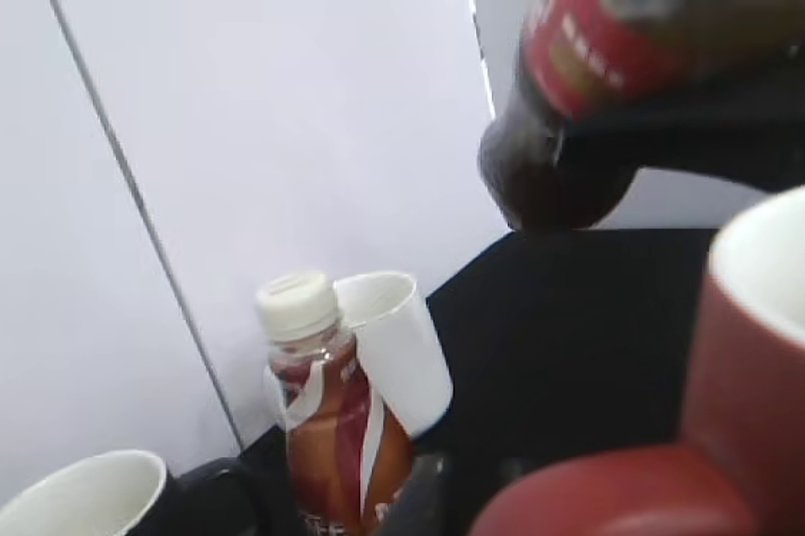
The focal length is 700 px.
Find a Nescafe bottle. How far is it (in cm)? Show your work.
Pixel: (348, 446)
Opposite edges: (286, 429), (384, 405)
Size in the image = √((384 - 286)² + (429 - 405)²) = 101 px
Physical size ≈ 4.2 cm
Distance from the camera = focal length × physical size / size in the image = 700 × 4.2 / 101 = 29.1 cm
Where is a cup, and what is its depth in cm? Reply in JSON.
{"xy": [386, 360], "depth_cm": 41.5}
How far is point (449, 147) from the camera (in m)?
0.644
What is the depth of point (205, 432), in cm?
44.7
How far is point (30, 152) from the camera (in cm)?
35.4
